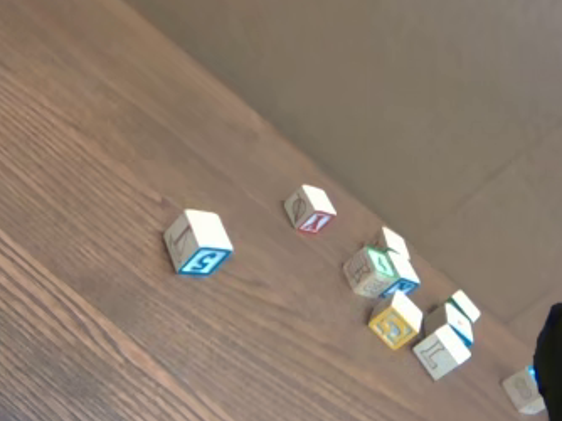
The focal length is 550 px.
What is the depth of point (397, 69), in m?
0.600
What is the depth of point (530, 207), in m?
0.605
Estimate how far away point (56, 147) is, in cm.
37.2
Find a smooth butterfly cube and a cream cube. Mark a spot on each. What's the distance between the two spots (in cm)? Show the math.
Smooth butterfly cube: pixel (397, 315), depth ≈ 44.4 cm
Cream cube: pixel (196, 238), depth ≈ 34.7 cm
Difference in the image plane ≈ 17.5 cm
Depth difference = 44.4 - 34.7 = 9.7 cm
Total distance = √(difference in the image plane² + depth difference²) = √(17.5² + 9.7²) = 20.0 cm
